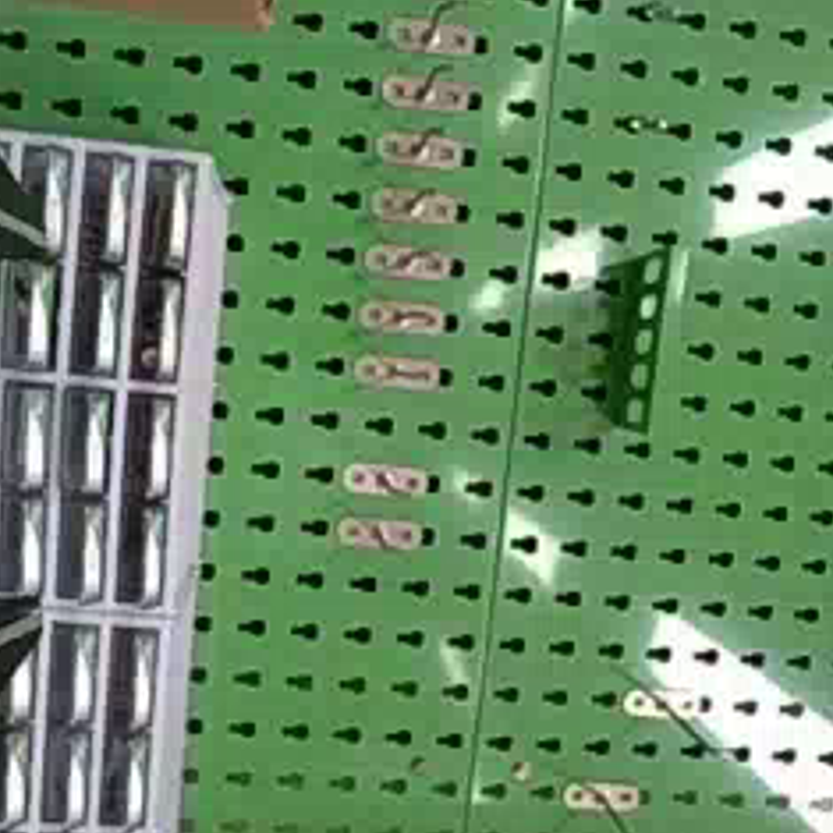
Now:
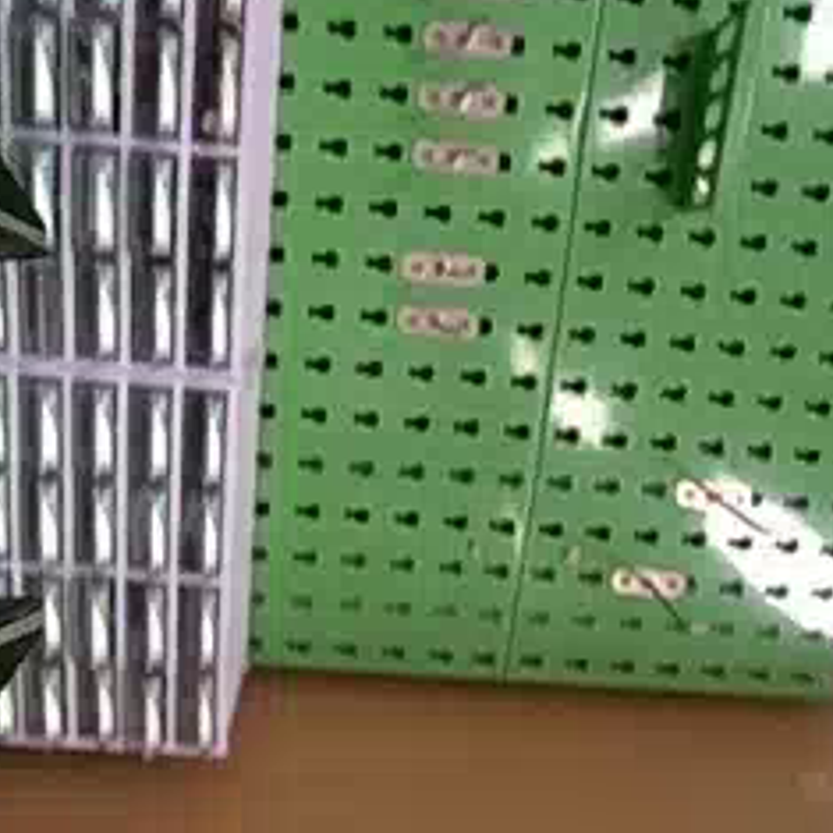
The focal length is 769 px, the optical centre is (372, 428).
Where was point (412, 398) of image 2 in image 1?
[354, 610]
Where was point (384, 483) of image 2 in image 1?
[325, 700]
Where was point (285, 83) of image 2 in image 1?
[227, 303]
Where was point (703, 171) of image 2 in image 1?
[637, 391]
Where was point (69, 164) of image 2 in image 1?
[0, 398]
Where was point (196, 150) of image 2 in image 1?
[134, 388]
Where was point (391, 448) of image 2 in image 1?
[333, 663]
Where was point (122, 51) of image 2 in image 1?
[62, 293]
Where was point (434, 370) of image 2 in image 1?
[376, 581]
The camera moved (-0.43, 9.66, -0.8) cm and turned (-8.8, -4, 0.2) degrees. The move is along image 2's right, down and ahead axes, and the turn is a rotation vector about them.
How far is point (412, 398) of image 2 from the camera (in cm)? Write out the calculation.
Same point in image 1: (354, 610)
Lens distortion: small
Without the rotation = (354, 610) rotated by (8.8, 4, -0.2) degrees = (408, 489)
Shift in y = 489 - 398 = 91 px
Pixels from centre = 489 - 428 = 61 px
Depth = (focal length * move down - pixels from centre * move ahead) / shift = (769 * 9.66 - 61 * (-0.8)) / 91 = (7428.54 - (-48.8)) / 91 = 7477.34 / 91 = 82.2 cm
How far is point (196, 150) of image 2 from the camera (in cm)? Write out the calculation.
Same point in image 1: (134, 388)
Lens distortion: small
Without the rotation = (134, 388) rotated by (8.8, 4, -0.2) degrees = (187, 270)
Shift in y = 270 - 150 = 120 px
Pixels from centre = 270 - 428 = -158 px
Depth = (focal length * move down - pixels from centre * move ahead) / shift = (769 * 9.66 - (-158) * (-0.8)) / 120 = (7428.54 - 126.4) / 120 = 7302.14 / 120 = 60.9 cm
